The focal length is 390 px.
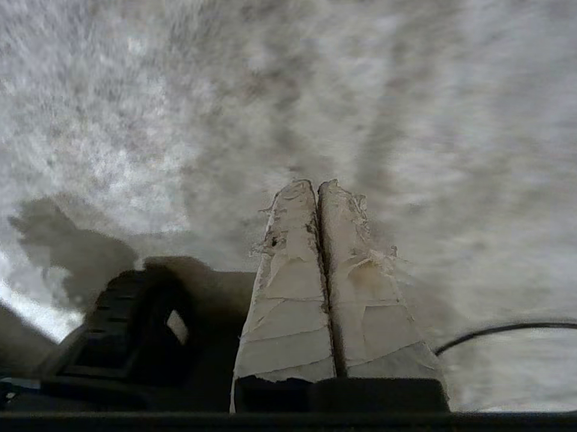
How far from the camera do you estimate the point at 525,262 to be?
0.375 m

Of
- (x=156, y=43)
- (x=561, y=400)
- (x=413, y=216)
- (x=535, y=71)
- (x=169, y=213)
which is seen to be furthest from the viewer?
(x=561, y=400)

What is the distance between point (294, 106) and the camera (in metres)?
0.319

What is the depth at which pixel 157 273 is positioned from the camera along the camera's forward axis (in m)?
0.476

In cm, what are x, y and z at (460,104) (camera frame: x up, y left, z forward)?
(8.3, -12.8, 29.1)

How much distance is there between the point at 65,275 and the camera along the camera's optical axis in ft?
1.857

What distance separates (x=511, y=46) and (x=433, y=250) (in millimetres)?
196

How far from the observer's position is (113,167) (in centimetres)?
40.5

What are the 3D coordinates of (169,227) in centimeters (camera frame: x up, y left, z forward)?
(-1.3, 13.8, 44.8)

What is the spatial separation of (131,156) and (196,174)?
69mm

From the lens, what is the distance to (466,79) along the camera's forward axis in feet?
0.914

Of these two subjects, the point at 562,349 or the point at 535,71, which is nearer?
the point at 535,71

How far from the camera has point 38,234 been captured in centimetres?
51.4

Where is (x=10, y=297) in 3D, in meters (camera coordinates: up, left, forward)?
(-0.140, 0.473, 0.648)

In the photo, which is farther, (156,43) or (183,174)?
(183,174)

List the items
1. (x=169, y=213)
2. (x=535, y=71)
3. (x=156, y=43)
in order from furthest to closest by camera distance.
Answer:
(x=169, y=213) → (x=156, y=43) → (x=535, y=71)

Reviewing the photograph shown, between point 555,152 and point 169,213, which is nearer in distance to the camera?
point 555,152

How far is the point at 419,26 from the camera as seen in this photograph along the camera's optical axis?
10.36 inches

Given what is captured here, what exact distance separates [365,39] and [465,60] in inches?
2.79

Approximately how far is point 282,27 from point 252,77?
46mm

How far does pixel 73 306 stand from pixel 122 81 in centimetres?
44.4

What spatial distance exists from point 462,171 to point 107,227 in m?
0.399

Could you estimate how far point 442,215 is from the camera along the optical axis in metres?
0.358
